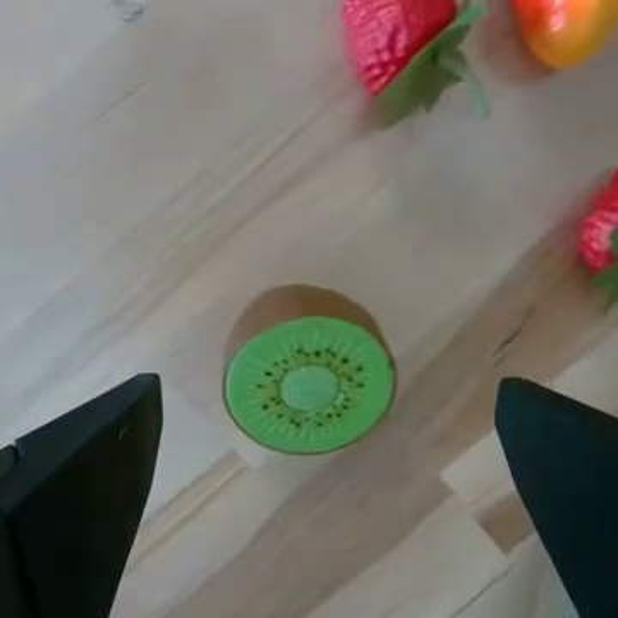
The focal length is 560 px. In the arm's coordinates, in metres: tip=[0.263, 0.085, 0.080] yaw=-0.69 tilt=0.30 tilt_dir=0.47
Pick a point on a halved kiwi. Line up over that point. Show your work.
Halved kiwi: at (309, 387)
Going straight down, the gripper lands at: (296, 371)
Gap right in the picture: about 0.004 m
Gap up in the picture: about -0.005 m
Picture right, in the arm's axes = (cos(yaw), sin(yaw)) = (cos(-0.69), sin(-0.69)) = (0.771, -0.637)
Picture up, in the arm's axes = (-sin(yaw), cos(yaw)) = (0.637, 0.771)
Move = gap right * picture right + gap up * picture up = 0.004 * (0.771, -0.637) + (-0.005) * (0.637, 0.771) = (0.000, -0.006) m
Target = tip + move = (0.263, 0.085) + (0.000, -0.006) = (0.263, 0.079) m
Distance to move = sqrt(0.000^2 + (-0.006)^2) = 0.006 m
Lined up before the move (within 0.02 m)? 0.006 < 0.02, so yes
